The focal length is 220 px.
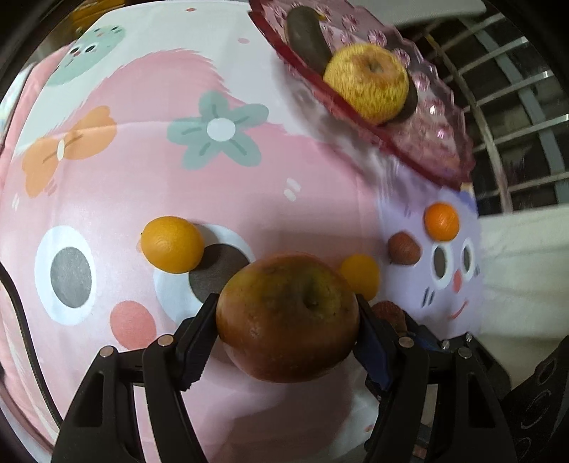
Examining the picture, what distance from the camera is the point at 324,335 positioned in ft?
0.258

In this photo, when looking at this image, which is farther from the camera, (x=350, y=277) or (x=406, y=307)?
(x=406, y=307)

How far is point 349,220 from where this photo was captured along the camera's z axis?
6.63 inches

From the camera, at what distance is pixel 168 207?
0.122 m

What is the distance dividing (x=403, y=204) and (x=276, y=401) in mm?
211

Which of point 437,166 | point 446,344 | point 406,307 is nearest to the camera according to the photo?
point 446,344

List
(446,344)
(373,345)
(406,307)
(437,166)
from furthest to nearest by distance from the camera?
(406,307), (437,166), (446,344), (373,345)

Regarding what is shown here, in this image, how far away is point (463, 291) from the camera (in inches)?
9.47

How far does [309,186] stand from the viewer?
0.158 m

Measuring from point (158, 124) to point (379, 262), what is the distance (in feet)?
0.678

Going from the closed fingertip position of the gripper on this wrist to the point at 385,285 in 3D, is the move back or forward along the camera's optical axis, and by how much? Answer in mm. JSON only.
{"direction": "forward", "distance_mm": 46}

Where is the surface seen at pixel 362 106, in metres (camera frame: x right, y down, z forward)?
(0.054, -0.093, 0.123)

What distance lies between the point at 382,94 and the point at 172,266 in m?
0.168

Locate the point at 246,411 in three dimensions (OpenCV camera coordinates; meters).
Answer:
(-0.027, 0.124, 0.124)

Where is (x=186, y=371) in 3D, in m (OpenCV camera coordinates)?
(-0.035, 0.047, 0.064)

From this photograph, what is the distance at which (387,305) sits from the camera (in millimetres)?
128

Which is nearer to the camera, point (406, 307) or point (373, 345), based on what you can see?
point (373, 345)

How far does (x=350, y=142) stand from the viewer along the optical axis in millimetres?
179

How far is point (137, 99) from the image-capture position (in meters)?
0.115

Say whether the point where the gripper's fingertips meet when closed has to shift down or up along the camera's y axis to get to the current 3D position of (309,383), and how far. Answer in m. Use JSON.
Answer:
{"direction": "down", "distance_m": 0.074}

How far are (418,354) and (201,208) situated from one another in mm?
137

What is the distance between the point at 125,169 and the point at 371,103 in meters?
0.171

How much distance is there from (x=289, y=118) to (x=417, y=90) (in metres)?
0.204

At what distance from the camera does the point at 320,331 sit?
79 mm

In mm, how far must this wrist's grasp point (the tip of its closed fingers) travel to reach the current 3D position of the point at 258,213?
57

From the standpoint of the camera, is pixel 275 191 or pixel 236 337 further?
pixel 275 191

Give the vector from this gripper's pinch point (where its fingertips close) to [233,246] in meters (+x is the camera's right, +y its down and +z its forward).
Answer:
(-0.031, -0.032, 0.004)
